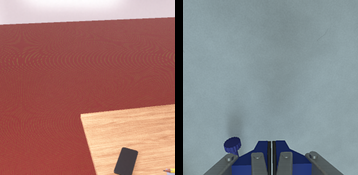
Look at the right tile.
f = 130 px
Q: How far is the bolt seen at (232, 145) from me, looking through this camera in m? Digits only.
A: 0.096
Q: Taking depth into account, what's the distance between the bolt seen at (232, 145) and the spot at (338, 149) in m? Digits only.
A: 0.091
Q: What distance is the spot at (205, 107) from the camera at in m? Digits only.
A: 0.096
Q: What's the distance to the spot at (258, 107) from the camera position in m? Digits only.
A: 0.100
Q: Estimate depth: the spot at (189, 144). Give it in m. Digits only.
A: 0.104
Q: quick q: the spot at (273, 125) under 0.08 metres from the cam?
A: Nope.
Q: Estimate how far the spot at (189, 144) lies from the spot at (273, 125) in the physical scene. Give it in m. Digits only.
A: 0.065
